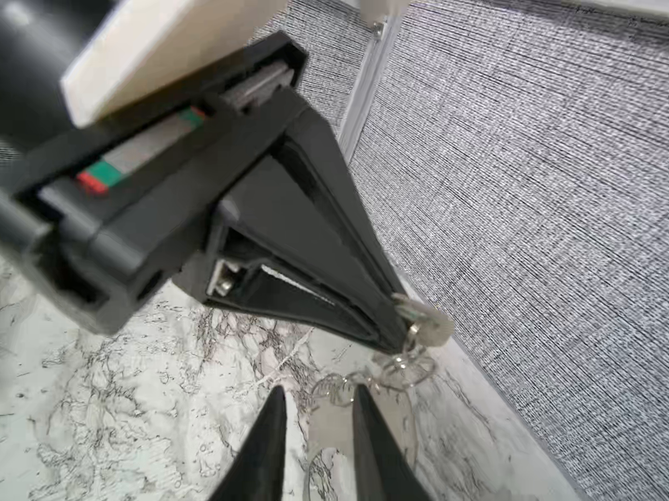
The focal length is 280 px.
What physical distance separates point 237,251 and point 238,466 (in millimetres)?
46

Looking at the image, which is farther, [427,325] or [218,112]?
[427,325]

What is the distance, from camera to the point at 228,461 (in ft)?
0.914

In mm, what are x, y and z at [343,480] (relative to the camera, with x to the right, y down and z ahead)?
(8, 226, 304)

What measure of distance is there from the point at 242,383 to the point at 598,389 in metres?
0.472

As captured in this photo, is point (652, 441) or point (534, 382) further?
point (534, 382)

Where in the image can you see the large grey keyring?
(334, 423)

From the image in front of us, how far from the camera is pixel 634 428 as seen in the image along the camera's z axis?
0.380 meters

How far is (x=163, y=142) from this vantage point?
2.28 inches

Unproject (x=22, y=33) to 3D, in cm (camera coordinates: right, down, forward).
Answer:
(-7.2, -4.7, 5.9)

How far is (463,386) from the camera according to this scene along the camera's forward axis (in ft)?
1.481

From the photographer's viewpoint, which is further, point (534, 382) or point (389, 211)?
point (389, 211)

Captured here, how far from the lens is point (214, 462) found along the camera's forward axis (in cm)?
27.4

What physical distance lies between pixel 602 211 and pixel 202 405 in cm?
54.0

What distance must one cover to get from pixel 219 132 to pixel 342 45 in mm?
665

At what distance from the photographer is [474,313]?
0.530m

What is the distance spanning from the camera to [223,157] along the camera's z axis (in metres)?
0.063

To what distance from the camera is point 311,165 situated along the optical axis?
8.1 centimetres
